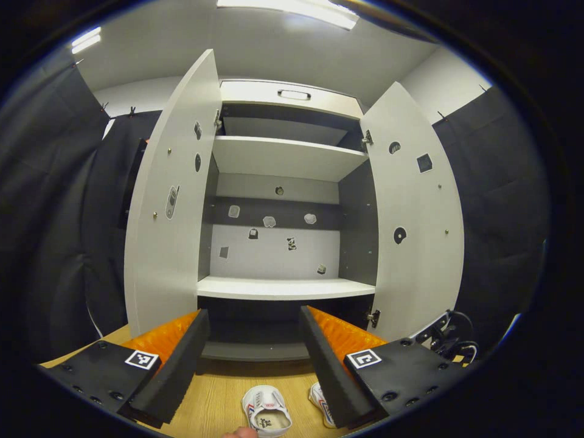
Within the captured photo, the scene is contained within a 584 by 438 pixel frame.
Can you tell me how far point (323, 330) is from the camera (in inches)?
4.30

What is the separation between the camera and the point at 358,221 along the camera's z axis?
64.4 centimetres

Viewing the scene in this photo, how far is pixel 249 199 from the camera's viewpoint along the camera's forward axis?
0.733 m

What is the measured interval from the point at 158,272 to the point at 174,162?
176 mm

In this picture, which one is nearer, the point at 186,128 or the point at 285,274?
the point at 186,128

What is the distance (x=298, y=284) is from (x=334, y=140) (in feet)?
2.121

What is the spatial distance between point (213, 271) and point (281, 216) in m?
0.357

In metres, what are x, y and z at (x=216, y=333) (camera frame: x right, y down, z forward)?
(-0.213, 0.401, 0.469)

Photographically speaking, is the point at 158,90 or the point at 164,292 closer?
the point at 164,292

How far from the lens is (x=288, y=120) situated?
63.5 cm

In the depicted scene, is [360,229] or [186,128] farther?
[360,229]

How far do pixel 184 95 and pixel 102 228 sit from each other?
90.4 centimetres

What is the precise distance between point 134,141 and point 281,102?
3.060 ft

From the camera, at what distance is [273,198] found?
29.64 inches

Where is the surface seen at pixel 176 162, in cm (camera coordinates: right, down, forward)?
(-16.6, -9.8, 23.9)

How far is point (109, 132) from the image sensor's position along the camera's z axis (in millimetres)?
675

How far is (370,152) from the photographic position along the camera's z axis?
0.540m

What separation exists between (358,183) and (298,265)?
0.411 meters

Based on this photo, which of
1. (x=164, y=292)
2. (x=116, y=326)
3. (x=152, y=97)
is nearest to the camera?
(x=164, y=292)

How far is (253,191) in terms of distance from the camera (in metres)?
0.741

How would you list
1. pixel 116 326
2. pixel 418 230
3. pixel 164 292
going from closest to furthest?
pixel 164 292 < pixel 418 230 < pixel 116 326

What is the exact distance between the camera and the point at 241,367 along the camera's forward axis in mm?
421

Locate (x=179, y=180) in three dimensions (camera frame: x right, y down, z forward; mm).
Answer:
(-172, -69, 259)
